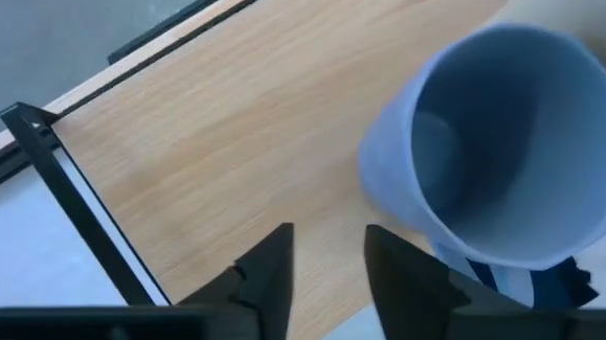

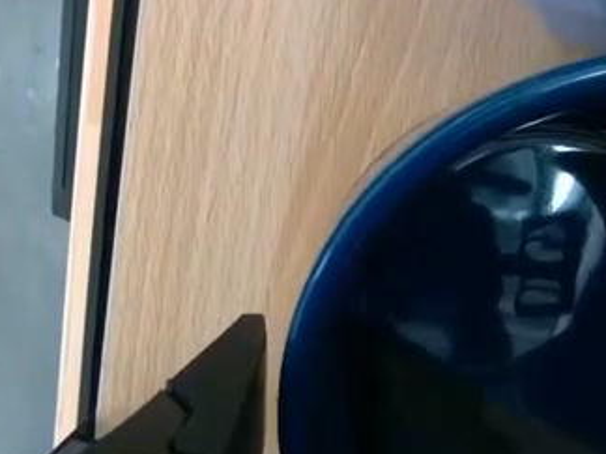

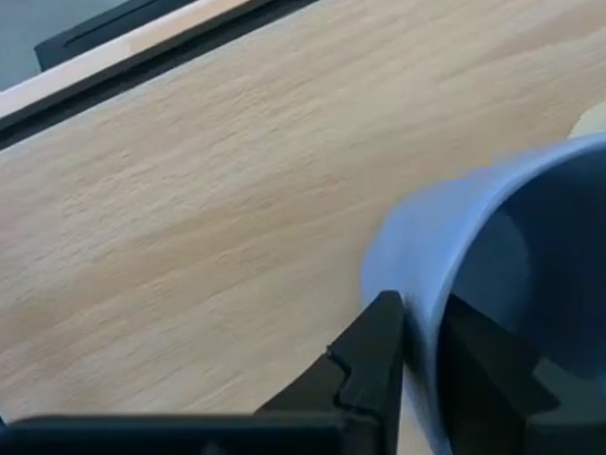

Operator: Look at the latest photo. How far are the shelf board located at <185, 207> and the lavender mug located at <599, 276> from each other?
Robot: 14.3 cm
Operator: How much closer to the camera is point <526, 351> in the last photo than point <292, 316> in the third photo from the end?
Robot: 13.2 cm
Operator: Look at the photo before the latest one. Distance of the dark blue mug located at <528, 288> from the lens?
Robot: 14.0 cm
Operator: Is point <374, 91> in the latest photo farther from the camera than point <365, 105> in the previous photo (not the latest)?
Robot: yes
